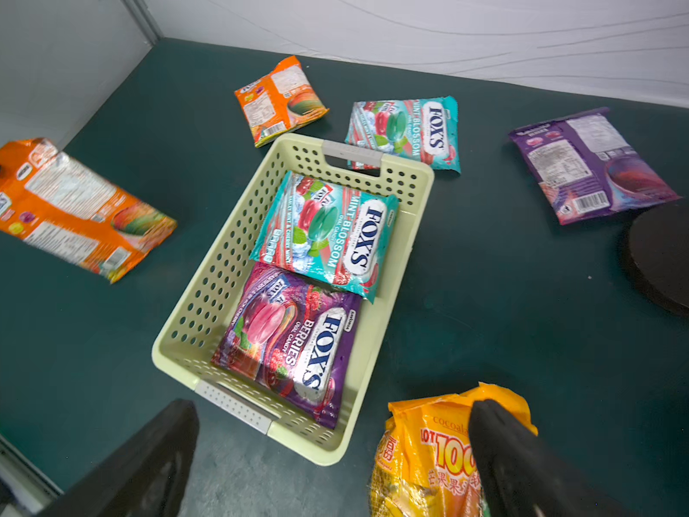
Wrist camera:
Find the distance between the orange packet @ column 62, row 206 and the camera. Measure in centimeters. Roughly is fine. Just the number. 32
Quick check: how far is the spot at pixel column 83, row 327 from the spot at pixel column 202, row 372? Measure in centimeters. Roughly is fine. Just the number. 26
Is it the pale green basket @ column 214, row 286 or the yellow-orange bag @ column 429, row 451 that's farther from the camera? pale green basket
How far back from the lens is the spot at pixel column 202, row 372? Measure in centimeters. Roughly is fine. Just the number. 29
